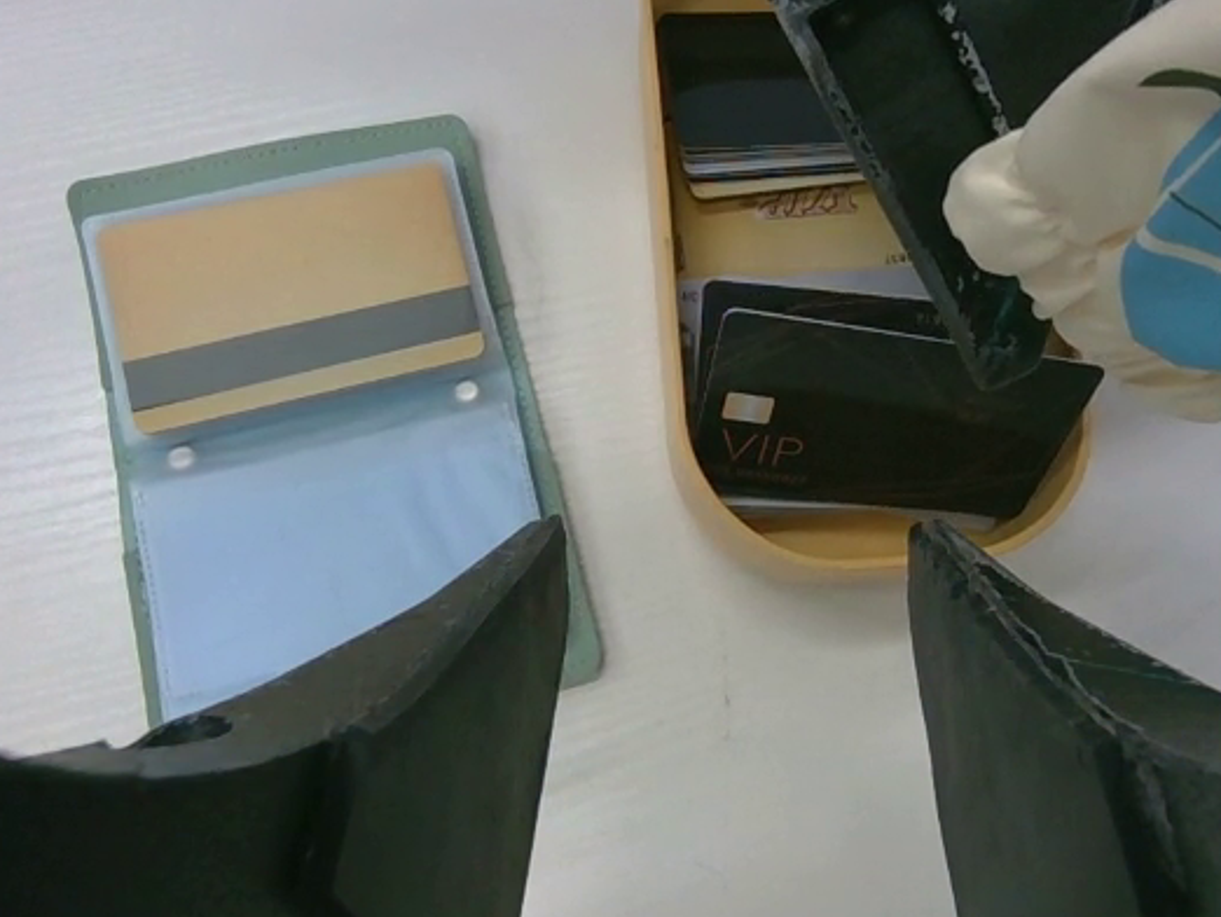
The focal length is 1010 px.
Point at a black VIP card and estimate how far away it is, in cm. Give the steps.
Location: (843, 415)
Opposite edges: (702, 396), (1058, 451)
Apparent size = √((1058 - 702)² + (451 - 396)²) = 360 px
Real size ≈ 8.9 cm
Depth = focal length × real size / apparent size = 1010 × 8.9 / 360 = 25.0 cm
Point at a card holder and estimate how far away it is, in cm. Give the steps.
Location: (326, 431)
Opposite edges: (115, 453), (526, 369)
Apparent size = √((526 - 115)² + (453 - 369)²) = 419 px
Real size ≈ 10.3 cm
Depth = focal length × real size / apparent size = 1010 × 10.3 / 419 = 24.8 cm
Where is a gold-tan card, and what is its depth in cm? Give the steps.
Location: (293, 293)
Opposite edges: (114, 332), (465, 261)
Apparent size = √((465 - 114)² + (332 - 261)²) = 358 px
Real size ≈ 8.6 cm
Depth = focal length × real size / apparent size = 1010 × 8.6 / 358 = 24.3 cm
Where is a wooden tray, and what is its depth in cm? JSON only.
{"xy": [815, 543], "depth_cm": 26.2}
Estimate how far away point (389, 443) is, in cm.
25.7
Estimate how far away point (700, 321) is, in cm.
25.5
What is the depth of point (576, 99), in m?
0.297
